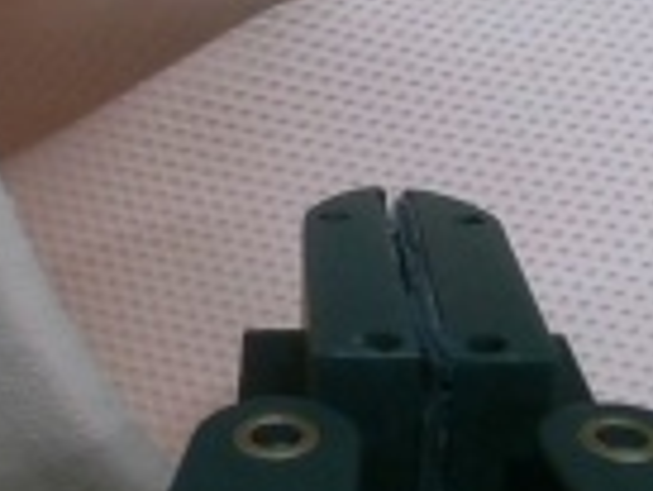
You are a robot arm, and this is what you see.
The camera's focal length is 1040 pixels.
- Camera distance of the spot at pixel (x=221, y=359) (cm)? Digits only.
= 13
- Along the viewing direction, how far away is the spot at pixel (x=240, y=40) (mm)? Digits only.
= 147
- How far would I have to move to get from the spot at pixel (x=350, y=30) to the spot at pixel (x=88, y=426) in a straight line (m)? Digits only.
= 0.08
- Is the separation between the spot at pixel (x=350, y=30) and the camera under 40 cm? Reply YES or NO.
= YES
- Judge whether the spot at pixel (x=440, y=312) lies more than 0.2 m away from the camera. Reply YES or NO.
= NO
